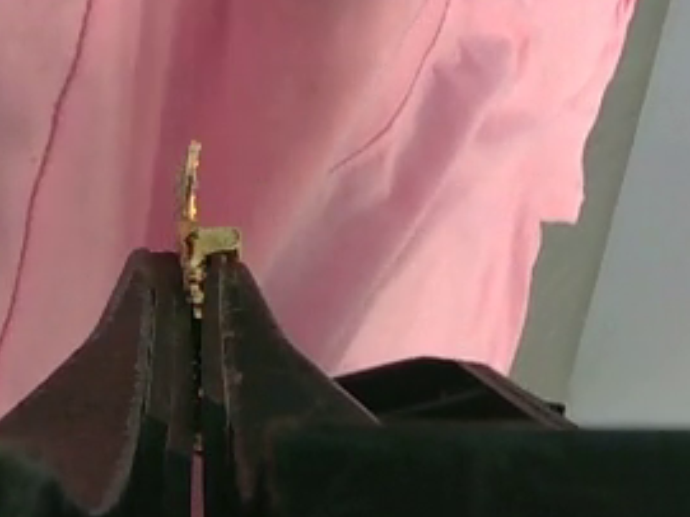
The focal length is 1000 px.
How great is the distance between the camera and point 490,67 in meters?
0.387

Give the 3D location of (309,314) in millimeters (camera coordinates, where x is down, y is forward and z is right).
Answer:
(16, 299, -11)

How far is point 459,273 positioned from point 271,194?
22.0 centimetres

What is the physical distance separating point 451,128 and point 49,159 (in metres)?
0.201

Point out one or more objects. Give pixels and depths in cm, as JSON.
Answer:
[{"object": "brooch", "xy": [194, 230], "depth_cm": 14.6}]

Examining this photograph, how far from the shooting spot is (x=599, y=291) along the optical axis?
0.855 metres

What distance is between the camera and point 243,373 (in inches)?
3.77

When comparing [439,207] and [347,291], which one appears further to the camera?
[439,207]

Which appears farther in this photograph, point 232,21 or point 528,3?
point 528,3

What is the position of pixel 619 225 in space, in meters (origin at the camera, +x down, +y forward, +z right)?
(-0.028, 0.834, 0.217)

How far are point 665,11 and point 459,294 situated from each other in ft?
1.338

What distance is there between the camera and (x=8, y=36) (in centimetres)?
15.9

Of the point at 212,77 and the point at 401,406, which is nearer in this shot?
the point at 212,77

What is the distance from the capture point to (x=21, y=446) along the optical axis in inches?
2.99

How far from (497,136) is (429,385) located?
0.194 m

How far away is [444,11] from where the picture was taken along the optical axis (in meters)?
0.328

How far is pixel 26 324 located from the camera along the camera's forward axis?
0.188 metres

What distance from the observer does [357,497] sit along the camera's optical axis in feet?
0.113
